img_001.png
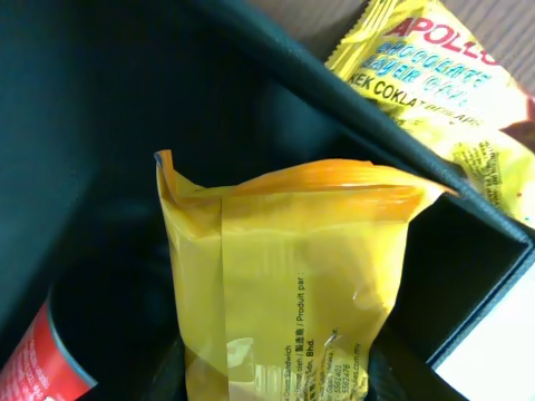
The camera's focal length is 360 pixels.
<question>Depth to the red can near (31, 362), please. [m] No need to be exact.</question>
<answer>0.10m</answer>
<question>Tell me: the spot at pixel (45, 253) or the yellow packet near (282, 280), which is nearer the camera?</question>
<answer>the yellow packet near (282, 280)</answer>
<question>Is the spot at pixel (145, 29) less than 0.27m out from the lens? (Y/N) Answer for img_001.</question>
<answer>Y</answer>
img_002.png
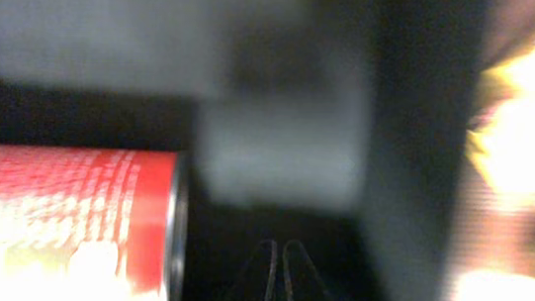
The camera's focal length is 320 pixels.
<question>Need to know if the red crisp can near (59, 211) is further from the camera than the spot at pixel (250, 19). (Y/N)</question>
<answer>N</answer>
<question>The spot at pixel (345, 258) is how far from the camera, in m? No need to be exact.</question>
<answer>0.17m</answer>
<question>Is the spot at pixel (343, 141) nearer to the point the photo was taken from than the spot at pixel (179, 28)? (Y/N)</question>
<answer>N</answer>
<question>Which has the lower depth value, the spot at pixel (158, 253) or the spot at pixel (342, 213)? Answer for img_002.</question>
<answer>the spot at pixel (158, 253)</answer>
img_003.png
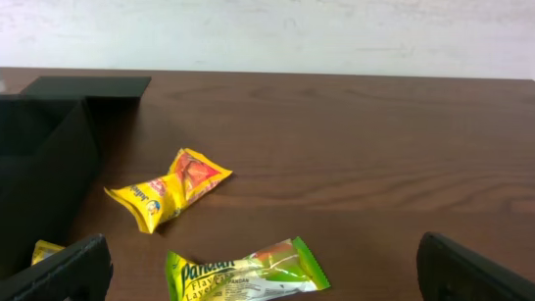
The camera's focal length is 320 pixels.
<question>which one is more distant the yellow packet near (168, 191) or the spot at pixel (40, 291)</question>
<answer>the yellow packet near (168, 191)</answer>
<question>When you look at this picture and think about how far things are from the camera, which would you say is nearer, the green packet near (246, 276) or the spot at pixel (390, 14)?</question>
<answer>the green packet near (246, 276)</answer>
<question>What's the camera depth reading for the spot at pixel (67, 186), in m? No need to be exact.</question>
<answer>0.30m</answer>
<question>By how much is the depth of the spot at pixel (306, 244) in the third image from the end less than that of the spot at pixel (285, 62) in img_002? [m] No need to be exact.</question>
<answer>0.09m</answer>
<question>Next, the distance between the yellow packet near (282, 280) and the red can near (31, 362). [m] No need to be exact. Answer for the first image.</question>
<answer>0.08m</answer>
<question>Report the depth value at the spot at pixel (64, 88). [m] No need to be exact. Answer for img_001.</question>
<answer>0.14m</answer>
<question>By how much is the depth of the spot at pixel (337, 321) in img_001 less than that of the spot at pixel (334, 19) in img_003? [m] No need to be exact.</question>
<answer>0.49m</answer>
